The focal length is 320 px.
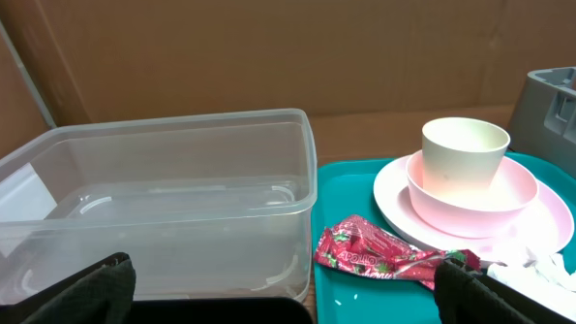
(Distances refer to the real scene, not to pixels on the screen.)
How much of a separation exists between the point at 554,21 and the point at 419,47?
0.709ft

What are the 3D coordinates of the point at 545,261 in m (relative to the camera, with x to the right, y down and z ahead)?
(0.202, 0.078, 0.246)

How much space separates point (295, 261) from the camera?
0.918 feet

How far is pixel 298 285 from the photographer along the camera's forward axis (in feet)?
0.93

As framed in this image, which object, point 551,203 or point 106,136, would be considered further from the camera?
point 106,136

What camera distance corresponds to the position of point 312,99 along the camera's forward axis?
0.59 m

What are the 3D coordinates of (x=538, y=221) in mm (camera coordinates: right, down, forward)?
(244, 58, 304)

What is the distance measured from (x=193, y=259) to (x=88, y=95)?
510mm

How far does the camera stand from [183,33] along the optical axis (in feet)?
1.77

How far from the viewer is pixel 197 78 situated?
58.1 cm

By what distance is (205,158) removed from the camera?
1.310 ft

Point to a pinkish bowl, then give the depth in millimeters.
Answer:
[471,193], 302 millimeters

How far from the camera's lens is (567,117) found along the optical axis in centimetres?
36.6

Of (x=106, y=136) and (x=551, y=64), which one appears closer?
(x=106, y=136)

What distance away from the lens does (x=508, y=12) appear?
50.7 centimetres

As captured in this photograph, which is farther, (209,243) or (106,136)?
(106,136)

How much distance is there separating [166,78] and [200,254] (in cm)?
42.7

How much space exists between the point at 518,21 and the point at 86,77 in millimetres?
772
